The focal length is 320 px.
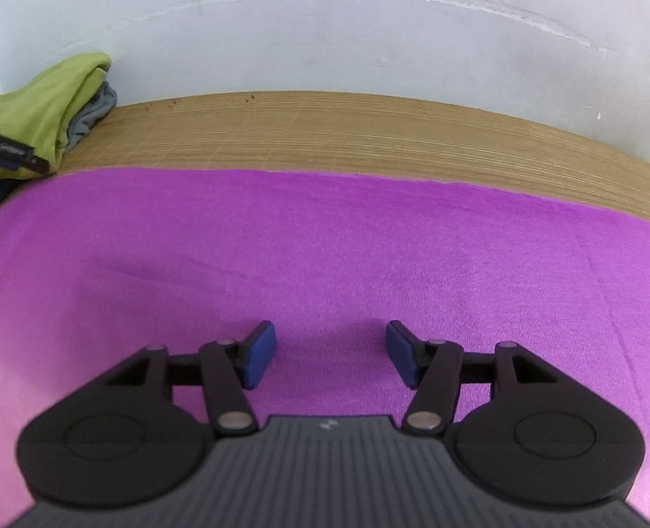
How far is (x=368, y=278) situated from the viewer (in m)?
0.166

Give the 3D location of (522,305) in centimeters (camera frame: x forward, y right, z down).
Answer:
(14.8, 10.6, 2.2)

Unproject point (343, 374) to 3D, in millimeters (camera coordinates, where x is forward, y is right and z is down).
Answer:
(140, 9, 50)

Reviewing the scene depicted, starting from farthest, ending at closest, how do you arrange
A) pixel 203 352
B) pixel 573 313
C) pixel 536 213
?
pixel 536 213, pixel 573 313, pixel 203 352

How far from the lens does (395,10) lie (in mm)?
291

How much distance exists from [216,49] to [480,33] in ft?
1.158

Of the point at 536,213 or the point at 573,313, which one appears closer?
the point at 573,313

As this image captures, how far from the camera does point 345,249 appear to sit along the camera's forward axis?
178 millimetres

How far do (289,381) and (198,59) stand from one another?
0.457 m

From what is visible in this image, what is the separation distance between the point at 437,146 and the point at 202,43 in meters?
0.354

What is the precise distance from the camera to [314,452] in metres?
0.049

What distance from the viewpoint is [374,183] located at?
21.3 cm

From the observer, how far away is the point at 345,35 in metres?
0.331

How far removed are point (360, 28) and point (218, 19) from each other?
0.191m

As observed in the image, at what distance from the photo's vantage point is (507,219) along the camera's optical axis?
0.629 feet

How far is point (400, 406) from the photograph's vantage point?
126 millimetres

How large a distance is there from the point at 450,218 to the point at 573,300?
9.4cm

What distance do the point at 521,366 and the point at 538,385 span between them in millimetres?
18

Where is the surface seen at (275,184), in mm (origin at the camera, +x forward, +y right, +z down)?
(214, -33, -55)

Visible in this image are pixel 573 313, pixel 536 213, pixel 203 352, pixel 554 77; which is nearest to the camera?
pixel 203 352

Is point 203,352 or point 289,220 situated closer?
point 203,352

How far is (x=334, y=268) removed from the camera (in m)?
0.171
